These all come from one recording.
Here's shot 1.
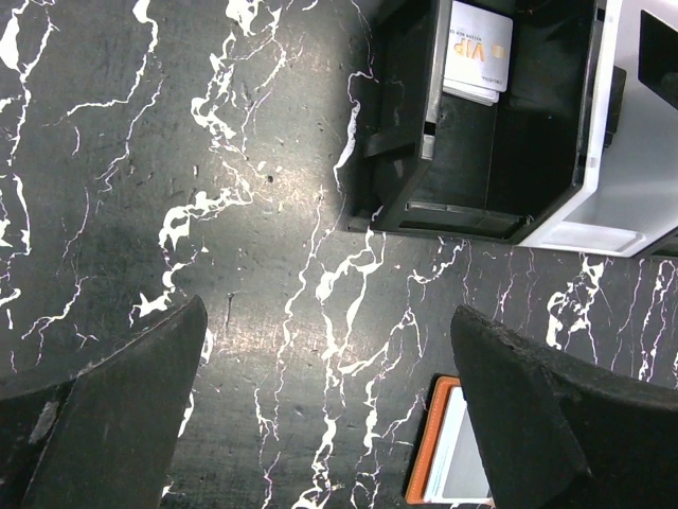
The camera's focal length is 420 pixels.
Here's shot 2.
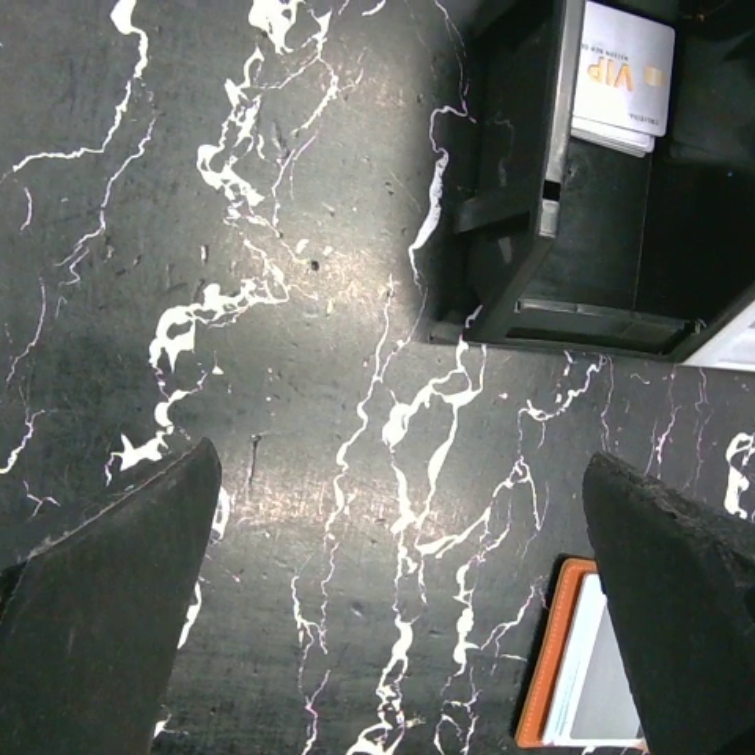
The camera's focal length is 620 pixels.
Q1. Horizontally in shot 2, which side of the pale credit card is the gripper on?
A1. left

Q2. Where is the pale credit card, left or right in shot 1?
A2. right

